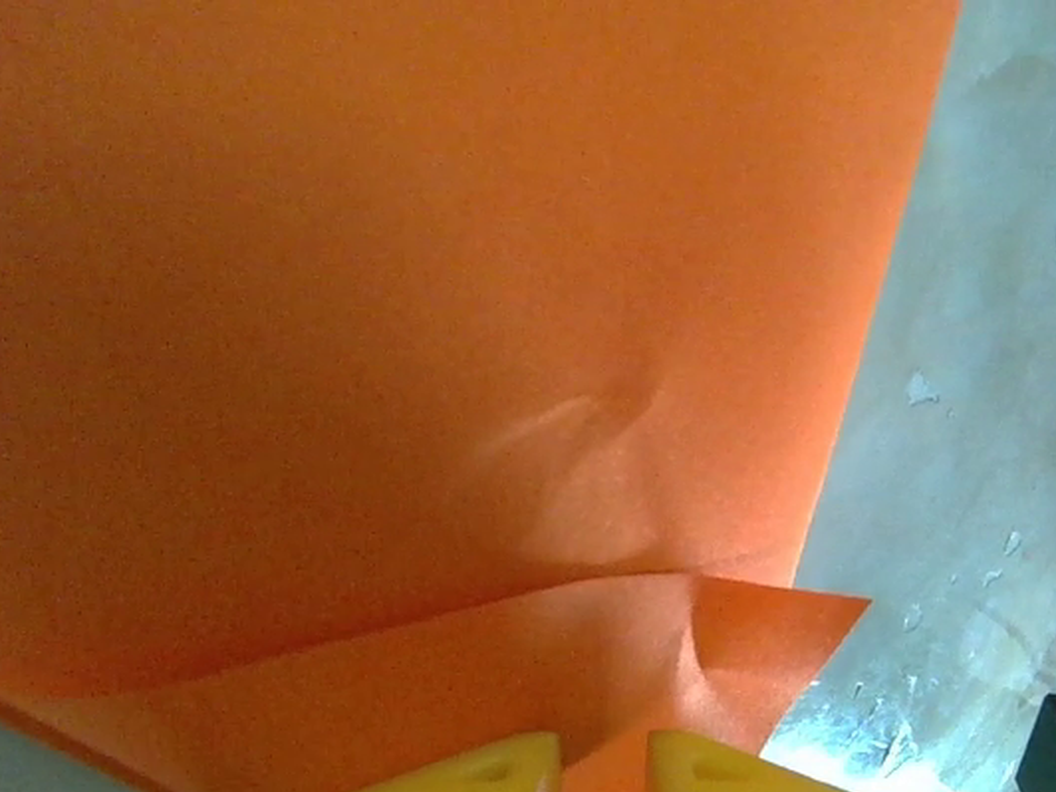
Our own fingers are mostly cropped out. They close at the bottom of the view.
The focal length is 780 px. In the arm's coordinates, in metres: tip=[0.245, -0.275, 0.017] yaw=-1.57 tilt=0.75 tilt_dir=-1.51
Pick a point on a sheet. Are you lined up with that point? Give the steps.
Sheet: at (427, 358)
Where the gripper would land if lowered straight down: (583, 756)
Error right in the picture ≈ -0.016 m
Error up in the picture ≈ 0.052 m
Picture right, in the arm's axes = (cos(yaw), sin(yaw)) = (cos(-1.57), sin(-1.57)) = (0.001, -1.000)
Picture up, in the arm's axes = (-sin(yaw), cos(yaw)) = (1.000, 0.001)
Move = error right × picture right + error up × picture up = -0.016 × (0.001, -1.000) + 0.052 × (1.000, 0.001) = (0.052, 0.016) m
Goal = tip + move = (0.245, -0.275) + (0.052, 0.016) = (0.297, -0.259) m
Length of the move = √(0.052² + 0.016²) = 0.054 m
Lined up (within 0.02 m)? 0.054 ≥ 0.02, so no
